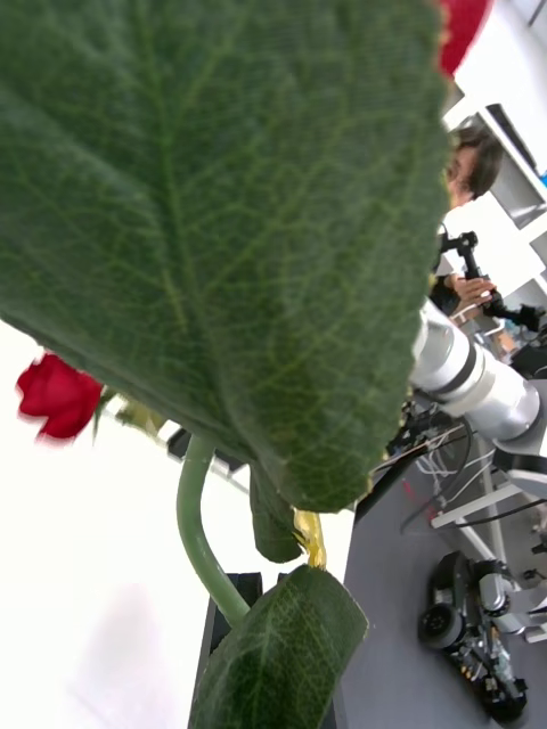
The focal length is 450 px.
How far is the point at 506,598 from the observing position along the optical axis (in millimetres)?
2108

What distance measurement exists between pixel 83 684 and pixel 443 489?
2.956 metres

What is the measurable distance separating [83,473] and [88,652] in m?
0.161

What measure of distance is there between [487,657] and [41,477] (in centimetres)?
230.2

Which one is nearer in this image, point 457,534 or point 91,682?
point 91,682

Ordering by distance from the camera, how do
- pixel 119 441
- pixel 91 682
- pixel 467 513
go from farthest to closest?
pixel 467 513 > pixel 119 441 > pixel 91 682

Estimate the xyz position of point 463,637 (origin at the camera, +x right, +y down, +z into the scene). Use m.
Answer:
(0.851, 1.210, 1.958)

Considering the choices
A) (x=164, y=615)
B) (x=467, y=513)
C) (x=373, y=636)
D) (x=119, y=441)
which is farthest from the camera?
(x=467, y=513)

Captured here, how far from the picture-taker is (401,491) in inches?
106.42

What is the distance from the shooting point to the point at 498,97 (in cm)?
365.9

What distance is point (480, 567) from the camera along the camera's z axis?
7.598 feet

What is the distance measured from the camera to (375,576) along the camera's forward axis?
2.023 m

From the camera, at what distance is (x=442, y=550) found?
2631 millimetres

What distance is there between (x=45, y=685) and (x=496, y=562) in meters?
2.522

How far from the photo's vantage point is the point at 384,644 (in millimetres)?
1810

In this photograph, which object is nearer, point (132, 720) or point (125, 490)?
point (132, 720)

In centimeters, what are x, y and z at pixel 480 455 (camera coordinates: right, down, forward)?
(183.6, 79.4, 390.3)

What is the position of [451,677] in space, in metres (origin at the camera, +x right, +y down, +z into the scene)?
(0.818, 1.417, 1.999)

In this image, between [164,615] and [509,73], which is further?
[509,73]

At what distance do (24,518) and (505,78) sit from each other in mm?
4603

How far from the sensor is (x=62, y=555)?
396 mm

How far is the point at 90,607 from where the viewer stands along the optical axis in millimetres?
388

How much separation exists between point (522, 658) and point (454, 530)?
0.760m
